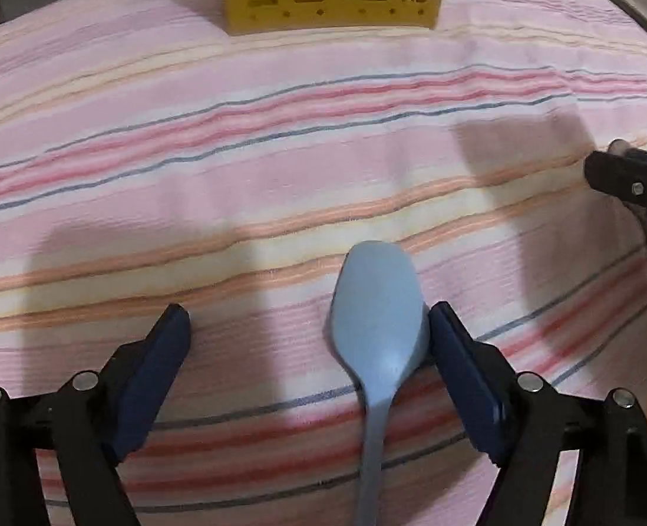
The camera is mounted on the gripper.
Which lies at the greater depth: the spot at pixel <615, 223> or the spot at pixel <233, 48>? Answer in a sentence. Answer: The spot at pixel <233, 48> sits farther back.
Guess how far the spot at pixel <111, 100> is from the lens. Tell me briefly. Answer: Roughly 16.1cm from the viewpoint.
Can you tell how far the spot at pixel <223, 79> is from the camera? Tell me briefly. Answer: Somewhere near 17.1cm.
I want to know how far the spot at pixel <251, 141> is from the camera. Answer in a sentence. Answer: The camera is 15.3cm from the spot at pixel <251, 141>.
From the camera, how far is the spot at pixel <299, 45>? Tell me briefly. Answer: Roughly 18.9cm from the viewpoint.
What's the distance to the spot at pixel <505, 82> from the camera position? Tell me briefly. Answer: Maybe 18.3cm.
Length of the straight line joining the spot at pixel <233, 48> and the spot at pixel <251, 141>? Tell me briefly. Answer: About 8.3cm apart.
